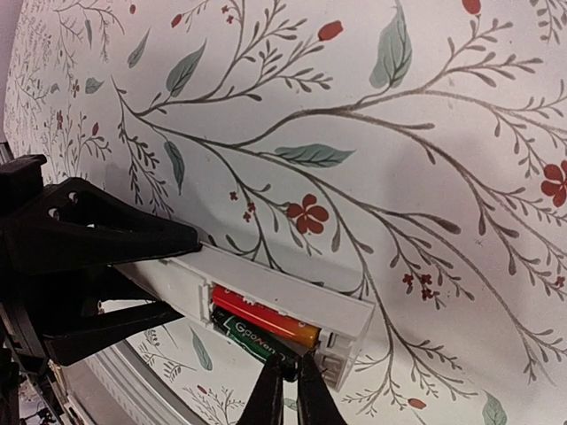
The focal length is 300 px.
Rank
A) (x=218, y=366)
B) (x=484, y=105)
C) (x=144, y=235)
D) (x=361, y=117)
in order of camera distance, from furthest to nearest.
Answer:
(x=218, y=366)
(x=144, y=235)
(x=361, y=117)
(x=484, y=105)

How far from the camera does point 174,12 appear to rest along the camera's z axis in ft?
0.41

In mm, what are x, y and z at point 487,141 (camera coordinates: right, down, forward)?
(61, -21, 75)

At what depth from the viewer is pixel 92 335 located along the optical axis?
0.358 feet

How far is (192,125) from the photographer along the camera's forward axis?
0.13 metres

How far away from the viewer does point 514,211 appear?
74mm

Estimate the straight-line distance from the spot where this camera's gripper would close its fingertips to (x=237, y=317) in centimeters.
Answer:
2.8

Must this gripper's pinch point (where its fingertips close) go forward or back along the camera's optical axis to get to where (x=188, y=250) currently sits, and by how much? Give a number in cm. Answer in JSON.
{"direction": "forward", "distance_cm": 2.9}

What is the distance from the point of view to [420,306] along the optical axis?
0.311ft

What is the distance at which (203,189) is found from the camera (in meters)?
0.13

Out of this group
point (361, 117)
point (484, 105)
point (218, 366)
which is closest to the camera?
point (484, 105)

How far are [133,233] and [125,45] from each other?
0.393 ft

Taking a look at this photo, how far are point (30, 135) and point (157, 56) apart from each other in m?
0.28

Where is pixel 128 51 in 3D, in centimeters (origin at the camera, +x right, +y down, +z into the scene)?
(-9.2, -9.4, 14.5)

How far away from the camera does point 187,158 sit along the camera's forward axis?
134 mm

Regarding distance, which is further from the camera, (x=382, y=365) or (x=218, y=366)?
(x=218, y=366)

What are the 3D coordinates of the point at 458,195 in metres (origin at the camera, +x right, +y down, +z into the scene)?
(0.053, -0.005, 0.083)

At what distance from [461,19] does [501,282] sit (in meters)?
0.09

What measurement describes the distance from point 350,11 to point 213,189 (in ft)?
0.30

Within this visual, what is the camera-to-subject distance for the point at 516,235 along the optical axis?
0.245 feet

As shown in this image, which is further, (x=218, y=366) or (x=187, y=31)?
(x=218, y=366)

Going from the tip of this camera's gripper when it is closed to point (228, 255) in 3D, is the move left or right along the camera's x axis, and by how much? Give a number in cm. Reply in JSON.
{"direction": "left", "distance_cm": 2.5}

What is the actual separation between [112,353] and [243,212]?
0.784 feet

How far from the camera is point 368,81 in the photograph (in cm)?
8.9

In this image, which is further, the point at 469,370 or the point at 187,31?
the point at 187,31

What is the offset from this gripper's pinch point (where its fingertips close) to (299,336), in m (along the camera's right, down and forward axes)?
(0.004, -0.009, 0.004)

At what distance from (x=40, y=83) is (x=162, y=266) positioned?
0.958ft
